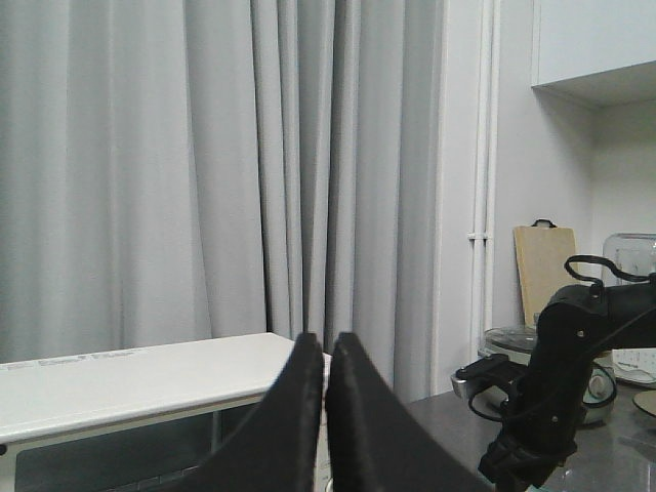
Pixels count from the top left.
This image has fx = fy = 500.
Query: At what distance from the camera does the spot at pixel (x=465, y=110) appear? I need it in inches. Tell me briefly.
Result: The depth is 45.9 in.
Query: At what distance from the camera does the spot at pixel (x=100, y=161) appear? I need it in inches. Tell me briefly.
Result: The depth is 28.7 in.
Query: At what distance from the camera does the spot at pixel (x=250, y=51) appear? I need it in inches. Tell me briefly.
Result: The depth is 33.3 in.
Query: At what distance from the camera does the spot at pixel (x=407, y=356) appear? I need it in inches. Tell me briefly.
Result: The depth is 42.1 in.
